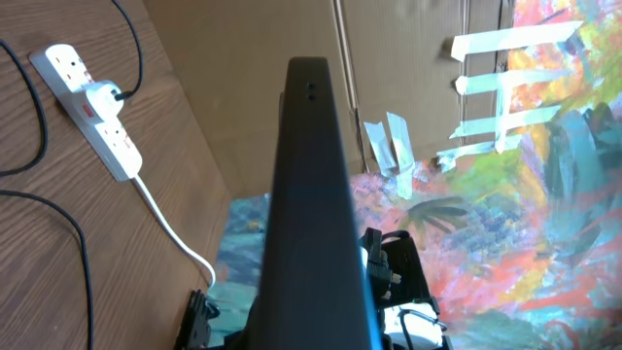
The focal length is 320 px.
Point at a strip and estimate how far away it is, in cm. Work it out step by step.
Location: (521, 37)
Edge pixels: (451, 50), (581, 24)
Size in the image = √((581 − 451)² + (50 − 24)²) = 133 px
Actual size ≈ 34.0 cm
Depth = focal length × actual size / size in the image = 320 × 34.0 / 133 = 81.8 cm
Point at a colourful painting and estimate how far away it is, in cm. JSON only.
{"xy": [510, 219], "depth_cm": 116.8}
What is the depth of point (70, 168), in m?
0.423
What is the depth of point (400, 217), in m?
1.136
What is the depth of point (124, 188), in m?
0.525
